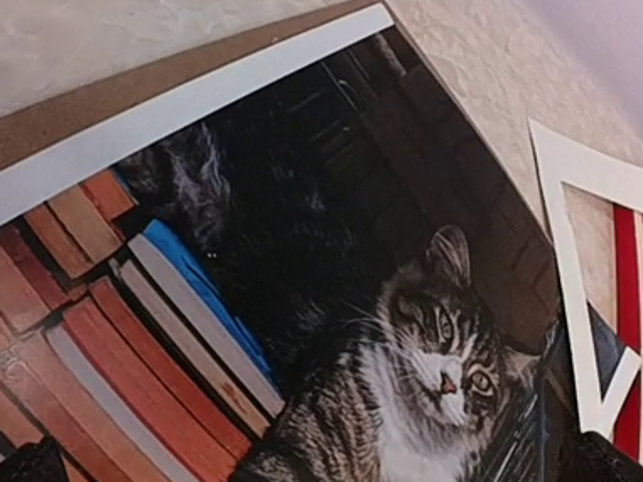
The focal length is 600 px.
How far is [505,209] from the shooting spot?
35.0cm

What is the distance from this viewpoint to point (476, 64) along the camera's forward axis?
409 millimetres

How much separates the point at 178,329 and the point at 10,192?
0.242ft

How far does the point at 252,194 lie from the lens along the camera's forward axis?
0.793 feet

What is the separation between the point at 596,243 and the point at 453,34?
0.19 m

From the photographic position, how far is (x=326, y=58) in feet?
0.99

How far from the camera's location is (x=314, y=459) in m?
0.21

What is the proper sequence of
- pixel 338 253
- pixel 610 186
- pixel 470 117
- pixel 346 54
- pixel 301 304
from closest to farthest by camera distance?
pixel 301 304
pixel 338 253
pixel 346 54
pixel 470 117
pixel 610 186

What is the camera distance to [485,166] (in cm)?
35.4

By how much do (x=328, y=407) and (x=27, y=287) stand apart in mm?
119

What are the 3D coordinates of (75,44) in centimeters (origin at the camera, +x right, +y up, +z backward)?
(-10.0, 7.8, -21.8)

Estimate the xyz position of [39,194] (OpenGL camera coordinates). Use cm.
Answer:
(-9.5, 1.4, -18.6)

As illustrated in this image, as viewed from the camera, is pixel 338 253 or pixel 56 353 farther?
pixel 338 253

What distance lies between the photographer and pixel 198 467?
187 mm

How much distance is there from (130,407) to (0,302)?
53 millimetres

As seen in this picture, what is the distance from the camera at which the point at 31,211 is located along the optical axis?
183 millimetres

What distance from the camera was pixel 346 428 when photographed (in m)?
0.23

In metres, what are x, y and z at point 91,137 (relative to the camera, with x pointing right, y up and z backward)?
(-0.084, 0.037, -0.206)

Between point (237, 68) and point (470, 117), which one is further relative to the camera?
point (470, 117)

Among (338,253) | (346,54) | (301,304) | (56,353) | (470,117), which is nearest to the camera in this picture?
(56,353)

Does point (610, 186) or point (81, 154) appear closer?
point (81, 154)

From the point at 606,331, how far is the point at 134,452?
12.36 inches

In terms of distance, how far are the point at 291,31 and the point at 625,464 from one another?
264 millimetres
